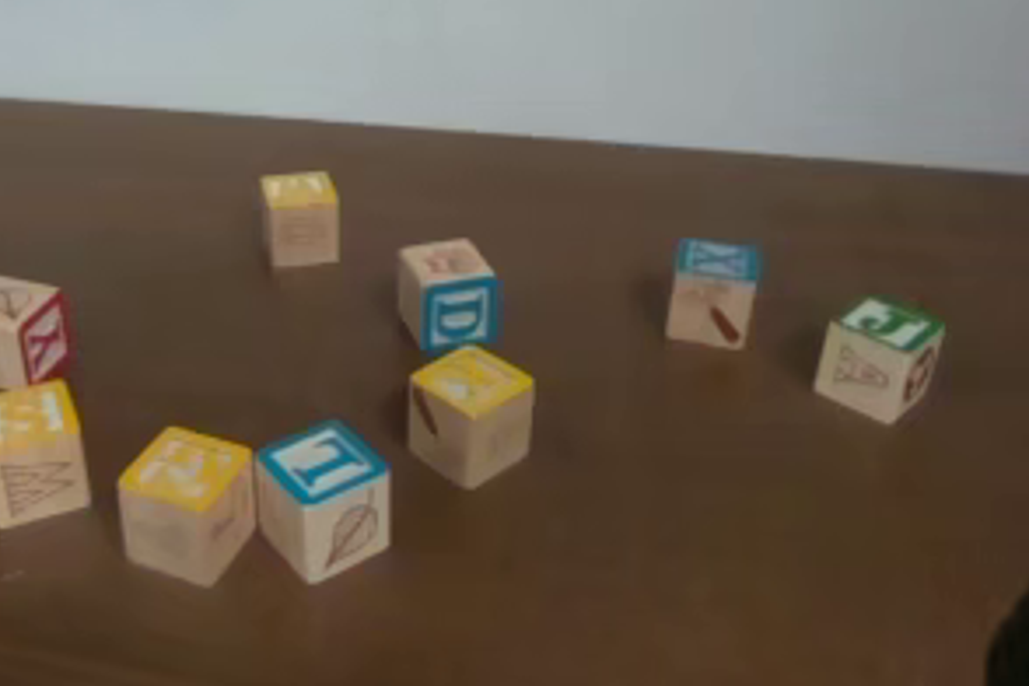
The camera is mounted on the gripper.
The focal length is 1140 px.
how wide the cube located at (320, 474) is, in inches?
approximately 1.6in

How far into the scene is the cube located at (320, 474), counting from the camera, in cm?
approximately 33.4cm

